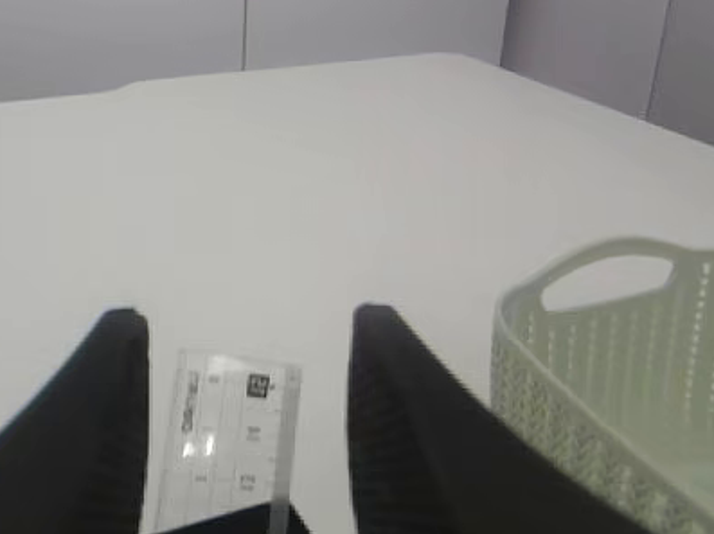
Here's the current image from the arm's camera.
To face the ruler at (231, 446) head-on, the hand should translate 0.1 inches to the left and 2.3 inches down.
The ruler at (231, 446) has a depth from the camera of 7.6 inches.
